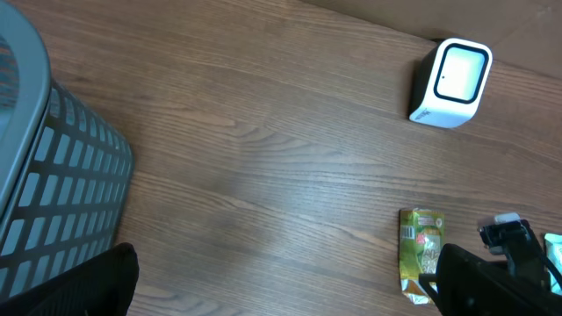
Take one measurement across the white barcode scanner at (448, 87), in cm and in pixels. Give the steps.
True size ≈ 13.8 cm
Endpoints: (439, 126), (460, 40)
Apparent size = √((460 - 439)² + (126 - 40)²) = 89 px
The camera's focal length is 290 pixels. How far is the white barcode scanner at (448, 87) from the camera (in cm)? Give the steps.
Distance from the camera = focal length × true size / apparent size = 290 × 13.8 / 89 = 45.0 cm
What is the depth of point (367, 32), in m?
0.523
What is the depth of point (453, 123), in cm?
47.7
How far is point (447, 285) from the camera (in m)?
0.082
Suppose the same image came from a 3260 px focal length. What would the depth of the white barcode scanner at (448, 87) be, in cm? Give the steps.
Distance from the camera = focal length × true size / apparent size = 3260 × 13.8 / 89 = 505.5 cm
